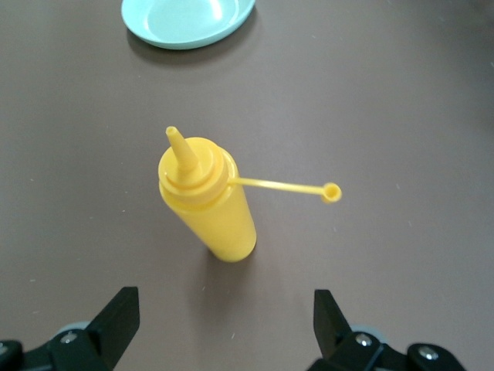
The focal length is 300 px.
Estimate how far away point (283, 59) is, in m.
0.392
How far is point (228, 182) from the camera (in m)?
0.164
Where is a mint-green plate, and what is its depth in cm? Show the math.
Position in the image: (184, 20)
Opposite edges: (125, 25), (241, 25)
Size in the image = 241 - 125 = 116 px
True size ≈ 16.4 cm
Depth = focal length * true size / size in the image = 300 * 16.4 / 116 = 42.4 cm
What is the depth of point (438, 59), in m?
0.368
